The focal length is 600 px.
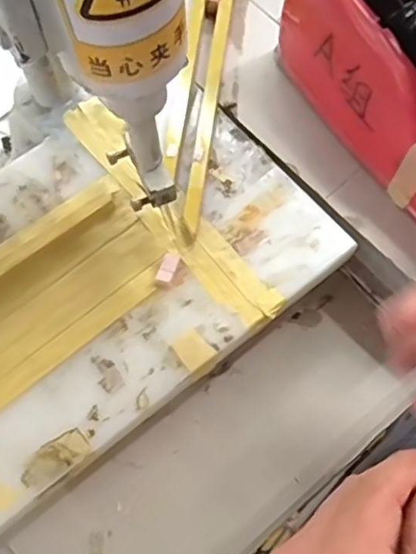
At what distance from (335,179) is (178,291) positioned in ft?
0.44

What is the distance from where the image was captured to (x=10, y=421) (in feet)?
1.16

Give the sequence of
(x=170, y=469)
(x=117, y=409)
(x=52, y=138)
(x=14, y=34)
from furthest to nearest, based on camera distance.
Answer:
(x=52, y=138) → (x=170, y=469) → (x=117, y=409) → (x=14, y=34)

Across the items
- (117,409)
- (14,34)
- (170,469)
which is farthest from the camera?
(170,469)

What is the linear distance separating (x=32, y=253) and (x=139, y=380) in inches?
4.17

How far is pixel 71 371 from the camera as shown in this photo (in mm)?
365

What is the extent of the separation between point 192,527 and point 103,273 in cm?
17.6

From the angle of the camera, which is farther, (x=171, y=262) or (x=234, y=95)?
(x=234, y=95)

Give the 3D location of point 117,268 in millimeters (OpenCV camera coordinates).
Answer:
(-58, -5, 389)

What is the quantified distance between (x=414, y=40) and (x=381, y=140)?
0.06 meters

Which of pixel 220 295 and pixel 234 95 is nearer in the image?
pixel 220 295

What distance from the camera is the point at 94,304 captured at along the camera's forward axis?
38.1cm

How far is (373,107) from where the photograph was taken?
37.5 cm

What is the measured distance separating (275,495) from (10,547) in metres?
0.17

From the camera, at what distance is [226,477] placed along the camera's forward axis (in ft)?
1.29

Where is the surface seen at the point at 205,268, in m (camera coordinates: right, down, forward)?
(-0.002, -0.005, 0.389)

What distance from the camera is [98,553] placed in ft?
1.23

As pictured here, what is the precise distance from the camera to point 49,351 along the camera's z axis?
370 millimetres

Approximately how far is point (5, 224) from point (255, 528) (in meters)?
0.26

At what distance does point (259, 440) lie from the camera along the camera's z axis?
1.318 ft

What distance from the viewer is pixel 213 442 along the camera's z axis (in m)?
0.40

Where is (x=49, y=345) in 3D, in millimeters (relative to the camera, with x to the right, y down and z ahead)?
(-98, 43, 371)

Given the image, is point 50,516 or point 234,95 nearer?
point 50,516
